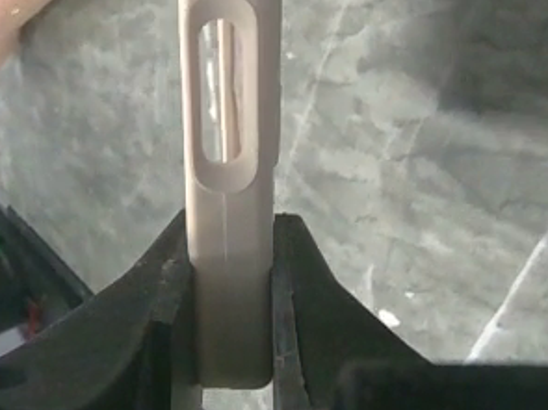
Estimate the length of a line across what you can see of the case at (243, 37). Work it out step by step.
Physical span ~ 1.2 cm
Opposite edges: (179, 37), (279, 37)
Apparent span = 279 - 179 = 100 px
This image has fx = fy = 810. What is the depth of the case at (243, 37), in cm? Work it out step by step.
Distance from the camera = focal length * physical span / apparent span = 810 * 1.2 / 100 = 9.7 cm
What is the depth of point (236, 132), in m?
0.103
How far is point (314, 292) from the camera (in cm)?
10.1
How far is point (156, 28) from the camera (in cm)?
29.4
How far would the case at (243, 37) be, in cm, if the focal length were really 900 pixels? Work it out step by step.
Distance from the camera = focal length * physical span / apparent span = 900 * 1.2 / 100 = 10.8 cm
